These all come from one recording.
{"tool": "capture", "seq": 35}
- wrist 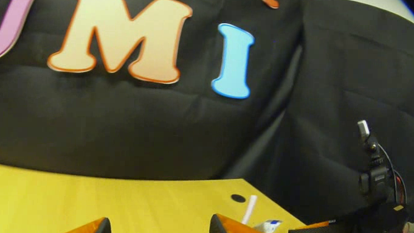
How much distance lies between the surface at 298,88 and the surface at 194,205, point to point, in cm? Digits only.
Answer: 72.7
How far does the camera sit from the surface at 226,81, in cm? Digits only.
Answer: 61.0
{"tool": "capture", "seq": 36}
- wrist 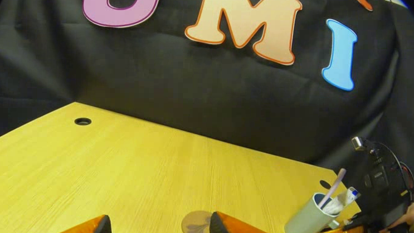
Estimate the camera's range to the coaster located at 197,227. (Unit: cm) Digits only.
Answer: 26.7
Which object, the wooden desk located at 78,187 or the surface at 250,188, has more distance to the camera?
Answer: surface at 250,188
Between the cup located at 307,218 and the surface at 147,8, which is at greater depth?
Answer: surface at 147,8
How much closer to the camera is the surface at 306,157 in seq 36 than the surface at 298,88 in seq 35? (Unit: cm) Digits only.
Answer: 18.0
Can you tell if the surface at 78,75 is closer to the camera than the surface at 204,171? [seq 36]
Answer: no
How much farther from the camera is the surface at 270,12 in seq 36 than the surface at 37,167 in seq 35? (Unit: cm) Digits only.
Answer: 14.6
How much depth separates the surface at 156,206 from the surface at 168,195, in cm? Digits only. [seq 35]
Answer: 7.5
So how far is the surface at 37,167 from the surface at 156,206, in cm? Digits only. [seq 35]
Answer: 33.9
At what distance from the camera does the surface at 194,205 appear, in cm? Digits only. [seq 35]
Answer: 47.2
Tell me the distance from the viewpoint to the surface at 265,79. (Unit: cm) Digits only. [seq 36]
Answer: 56.1
